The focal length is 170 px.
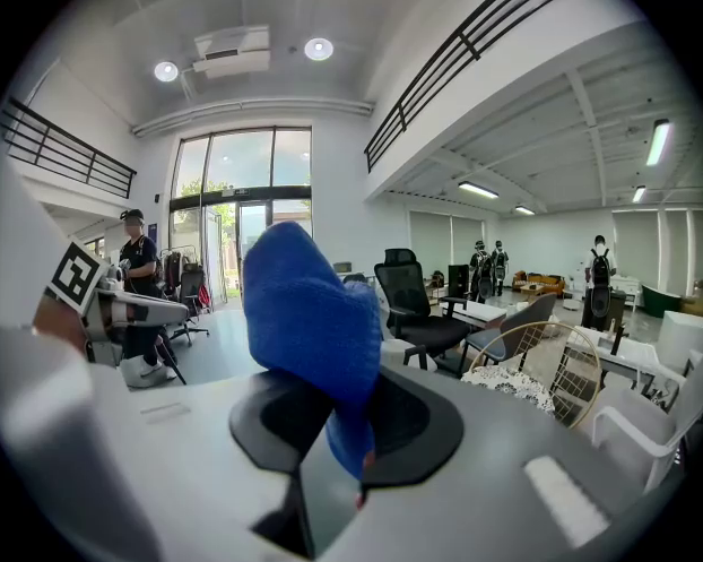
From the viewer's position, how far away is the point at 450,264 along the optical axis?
4.431m

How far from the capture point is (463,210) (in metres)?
4.277

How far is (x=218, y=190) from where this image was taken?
299.6 centimetres

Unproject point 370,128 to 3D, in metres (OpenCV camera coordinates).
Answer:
(0.448, -3.706, 3.321)

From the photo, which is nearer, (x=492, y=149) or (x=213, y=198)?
(x=492, y=149)

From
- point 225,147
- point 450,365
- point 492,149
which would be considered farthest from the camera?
point 225,147

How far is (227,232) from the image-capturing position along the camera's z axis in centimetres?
339.6

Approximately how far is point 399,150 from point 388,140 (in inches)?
35.89

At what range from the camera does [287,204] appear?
3.483 m

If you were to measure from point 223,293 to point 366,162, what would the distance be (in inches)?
183.11

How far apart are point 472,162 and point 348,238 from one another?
106.68 inches

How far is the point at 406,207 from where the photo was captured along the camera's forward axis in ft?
12.651

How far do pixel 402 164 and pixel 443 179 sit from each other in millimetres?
1444

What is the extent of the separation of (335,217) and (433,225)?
8.491 feet

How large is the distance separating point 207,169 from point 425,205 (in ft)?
17.627

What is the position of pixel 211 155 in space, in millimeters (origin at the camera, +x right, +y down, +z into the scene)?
(-3274, -2926, 2793)

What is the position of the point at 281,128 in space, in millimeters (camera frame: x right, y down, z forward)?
(-1648, -3599, 3073)

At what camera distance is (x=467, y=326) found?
1118mm

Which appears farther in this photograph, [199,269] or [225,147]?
[225,147]

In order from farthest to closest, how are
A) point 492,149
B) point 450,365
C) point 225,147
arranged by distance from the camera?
point 225,147 → point 492,149 → point 450,365

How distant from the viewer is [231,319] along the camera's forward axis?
2859mm

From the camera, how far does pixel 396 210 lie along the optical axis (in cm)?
380.8

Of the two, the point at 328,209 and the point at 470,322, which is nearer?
the point at 470,322
